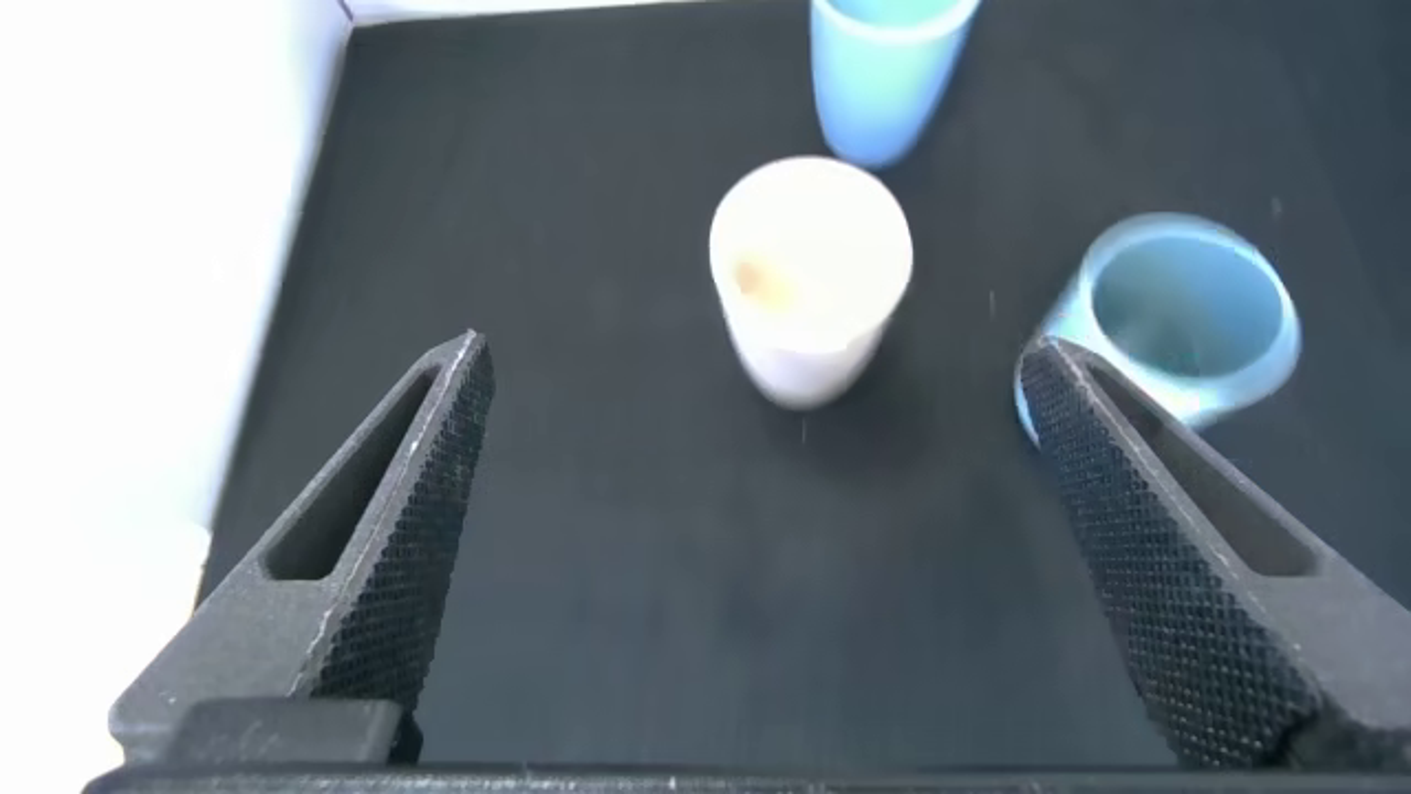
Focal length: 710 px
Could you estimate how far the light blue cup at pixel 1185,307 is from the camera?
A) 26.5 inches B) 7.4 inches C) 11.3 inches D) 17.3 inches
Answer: C)
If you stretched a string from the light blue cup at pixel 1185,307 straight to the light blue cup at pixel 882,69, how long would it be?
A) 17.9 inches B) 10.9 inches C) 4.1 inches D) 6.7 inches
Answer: D)
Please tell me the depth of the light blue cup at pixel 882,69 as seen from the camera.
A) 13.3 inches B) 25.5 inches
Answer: A)
